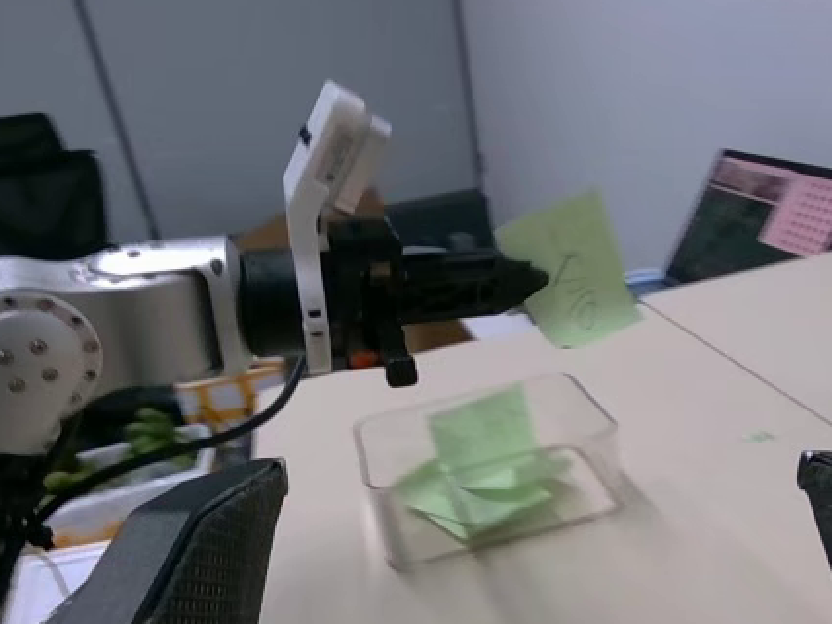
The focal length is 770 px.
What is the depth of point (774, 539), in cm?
41.4
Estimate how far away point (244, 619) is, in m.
0.09
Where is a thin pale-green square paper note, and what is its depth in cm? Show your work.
Pixel: (573, 295)
Endpoints: (545, 208), (597, 340)
Size in the image = sqrt((597 - 545)^2 + (340 - 208)^2) = 142 px
Physical size: about 6.9 cm
Distance from the camera = focal length * physical size / size in the image = 770 * 6.9 / 142 = 37.4 cm
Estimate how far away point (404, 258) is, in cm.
32.4
